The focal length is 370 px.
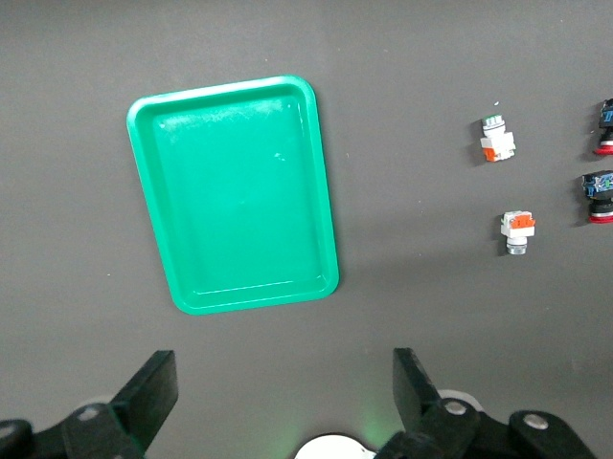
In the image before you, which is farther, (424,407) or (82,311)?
(82,311)

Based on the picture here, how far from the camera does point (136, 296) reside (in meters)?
0.610

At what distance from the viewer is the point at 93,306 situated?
0.614 metres

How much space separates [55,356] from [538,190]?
84.8cm

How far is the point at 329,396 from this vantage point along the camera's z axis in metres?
0.666

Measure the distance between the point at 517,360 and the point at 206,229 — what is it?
581 millimetres

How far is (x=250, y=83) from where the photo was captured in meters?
0.504

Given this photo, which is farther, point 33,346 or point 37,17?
point 33,346

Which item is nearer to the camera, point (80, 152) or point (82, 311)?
point (80, 152)

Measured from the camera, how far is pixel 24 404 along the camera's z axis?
66.5 cm

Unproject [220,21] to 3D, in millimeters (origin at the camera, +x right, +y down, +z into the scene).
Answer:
(-121, -290, 503)

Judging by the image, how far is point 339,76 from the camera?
0.523 meters

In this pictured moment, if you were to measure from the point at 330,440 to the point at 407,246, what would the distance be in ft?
1.274

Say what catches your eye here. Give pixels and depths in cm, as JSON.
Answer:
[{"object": "orange-red square", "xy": [523, 221], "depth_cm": 55.4}, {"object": "green tray", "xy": [235, 196], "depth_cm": 56.6}, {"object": "green-tinted white button", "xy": [496, 140], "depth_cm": 51.7}]

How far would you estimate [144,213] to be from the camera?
57.3 cm

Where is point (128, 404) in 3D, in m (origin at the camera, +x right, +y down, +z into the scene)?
(-0.056, 0.053, 0.115)

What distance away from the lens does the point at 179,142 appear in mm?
544

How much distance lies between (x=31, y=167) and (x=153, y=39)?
0.268 metres
